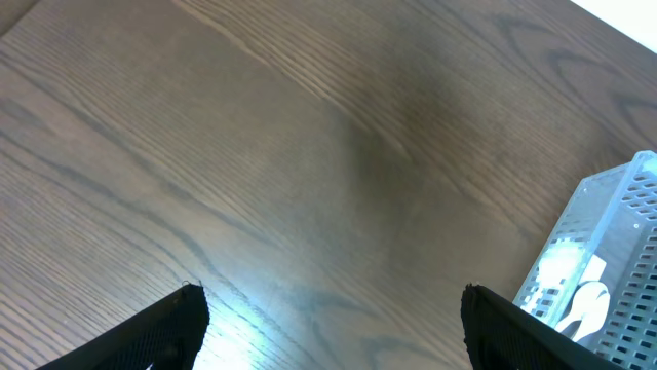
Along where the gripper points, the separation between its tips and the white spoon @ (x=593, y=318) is 0.21 m.
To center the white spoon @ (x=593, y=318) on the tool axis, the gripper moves 0.31 m right and 0.24 m down.
